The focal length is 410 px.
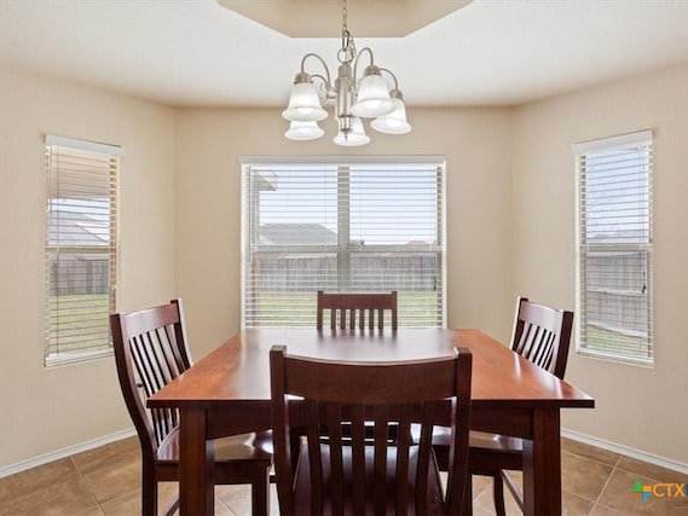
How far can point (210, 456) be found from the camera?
46.5 inches

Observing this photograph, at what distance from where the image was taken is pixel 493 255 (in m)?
3.02

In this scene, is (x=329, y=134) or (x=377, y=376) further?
(x=329, y=134)

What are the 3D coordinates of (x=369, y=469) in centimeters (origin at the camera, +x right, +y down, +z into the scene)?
(8, 64, 123)

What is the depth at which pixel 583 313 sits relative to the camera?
107 inches

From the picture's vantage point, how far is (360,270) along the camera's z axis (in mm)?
3077

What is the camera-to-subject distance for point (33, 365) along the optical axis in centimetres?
244

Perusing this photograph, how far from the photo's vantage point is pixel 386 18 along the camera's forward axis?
80.1 inches

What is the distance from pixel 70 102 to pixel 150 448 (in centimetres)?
229

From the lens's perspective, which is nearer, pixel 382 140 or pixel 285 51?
pixel 285 51

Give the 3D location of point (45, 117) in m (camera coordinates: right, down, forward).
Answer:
(-1.82, -0.86, 2.49)

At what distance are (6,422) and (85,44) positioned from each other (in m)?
2.14

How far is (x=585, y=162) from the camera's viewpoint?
2.72 metres

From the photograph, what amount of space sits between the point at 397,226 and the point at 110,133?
2090mm

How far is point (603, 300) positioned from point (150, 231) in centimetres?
315

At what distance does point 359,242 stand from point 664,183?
6.33ft

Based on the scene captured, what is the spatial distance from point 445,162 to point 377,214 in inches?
24.9

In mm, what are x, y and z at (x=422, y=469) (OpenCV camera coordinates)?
(184, 494, 945)

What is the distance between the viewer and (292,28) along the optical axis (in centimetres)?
205

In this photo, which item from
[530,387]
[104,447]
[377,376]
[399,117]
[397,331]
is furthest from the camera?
[104,447]

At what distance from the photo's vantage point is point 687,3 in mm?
1764

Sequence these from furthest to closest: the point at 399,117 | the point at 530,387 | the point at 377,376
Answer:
1. the point at 399,117
2. the point at 530,387
3. the point at 377,376

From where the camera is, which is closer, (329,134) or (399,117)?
(399,117)
